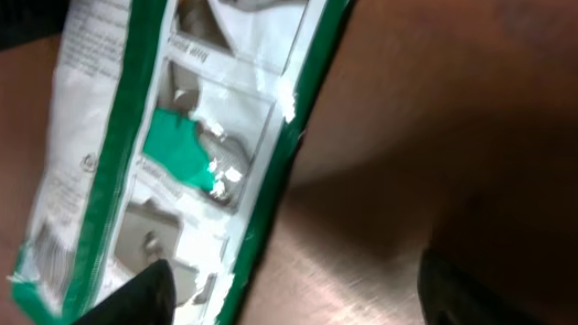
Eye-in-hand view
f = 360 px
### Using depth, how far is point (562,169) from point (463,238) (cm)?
2.8 cm

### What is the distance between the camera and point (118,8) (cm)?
13.8 cm

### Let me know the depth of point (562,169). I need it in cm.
8.2 cm

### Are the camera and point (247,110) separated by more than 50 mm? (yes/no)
yes

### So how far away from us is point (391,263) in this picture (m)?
0.104 m

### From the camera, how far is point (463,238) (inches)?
3.7 in

